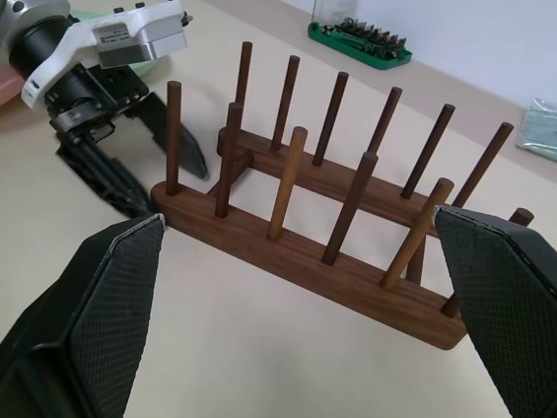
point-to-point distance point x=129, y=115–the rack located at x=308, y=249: 6.6 inches.
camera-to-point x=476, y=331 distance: 3.4 inches.
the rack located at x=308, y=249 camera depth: 9.7 inches.
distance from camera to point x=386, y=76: 22.8 inches.
